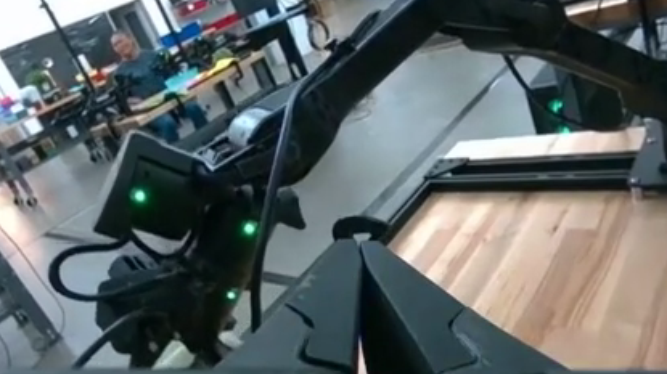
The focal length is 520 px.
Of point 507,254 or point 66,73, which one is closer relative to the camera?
point 507,254

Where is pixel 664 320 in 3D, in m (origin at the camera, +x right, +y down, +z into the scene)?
(0.313, 0.126, 0.500)

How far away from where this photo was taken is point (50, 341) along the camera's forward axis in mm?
2906

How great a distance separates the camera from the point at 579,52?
1.698ft

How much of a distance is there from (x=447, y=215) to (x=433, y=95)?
3.713m

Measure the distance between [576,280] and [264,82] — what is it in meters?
4.099

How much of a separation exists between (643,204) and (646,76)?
0.181 metres

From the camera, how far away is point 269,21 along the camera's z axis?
4374 mm

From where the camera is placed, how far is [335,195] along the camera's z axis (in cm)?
332.5

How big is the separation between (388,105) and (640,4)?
320.6 cm

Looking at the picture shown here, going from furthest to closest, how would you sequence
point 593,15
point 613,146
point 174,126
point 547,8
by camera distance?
point 174,126 > point 593,15 > point 613,146 > point 547,8

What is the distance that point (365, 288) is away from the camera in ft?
0.281

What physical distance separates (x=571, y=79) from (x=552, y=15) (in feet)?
4.762

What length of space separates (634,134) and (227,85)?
3.813 meters

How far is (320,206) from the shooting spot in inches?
127.85

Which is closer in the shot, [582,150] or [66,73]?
[582,150]

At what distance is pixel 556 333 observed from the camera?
0.535 m

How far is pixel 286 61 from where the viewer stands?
182.44 inches

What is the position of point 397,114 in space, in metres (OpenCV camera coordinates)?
(0.521, -0.593, 4.266)

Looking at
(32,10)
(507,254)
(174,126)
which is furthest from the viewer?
(32,10)

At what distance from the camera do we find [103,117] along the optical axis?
3.829m

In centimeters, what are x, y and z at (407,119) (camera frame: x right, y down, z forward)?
(57.5, -53.1, 409.3)

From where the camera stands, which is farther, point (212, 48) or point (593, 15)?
point (212, 48)
